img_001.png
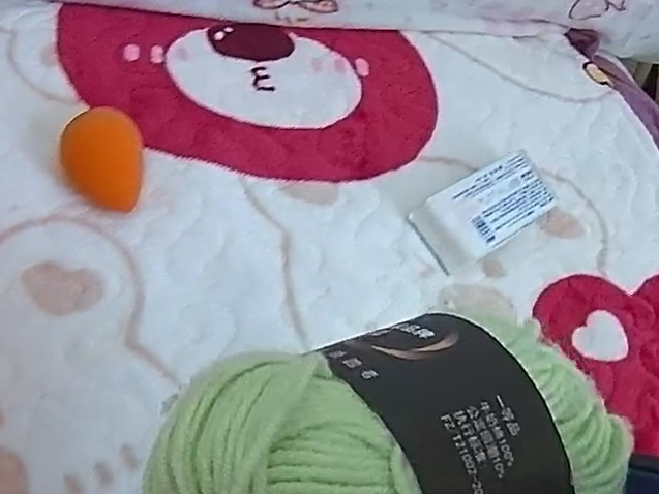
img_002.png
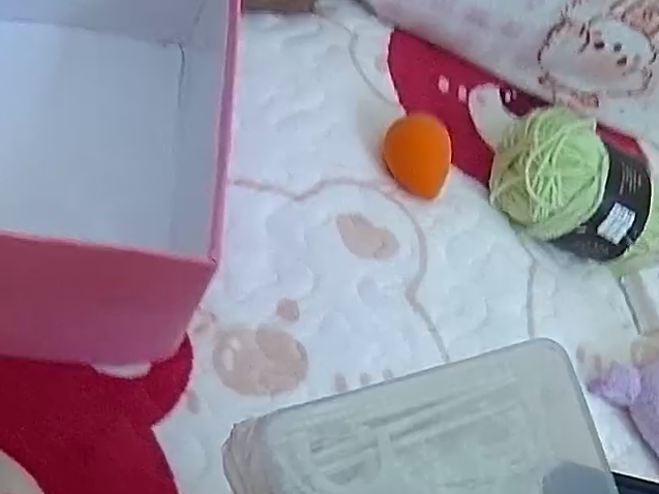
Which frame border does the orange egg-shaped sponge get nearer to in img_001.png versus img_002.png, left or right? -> left
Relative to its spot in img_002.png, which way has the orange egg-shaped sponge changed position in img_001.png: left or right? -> left
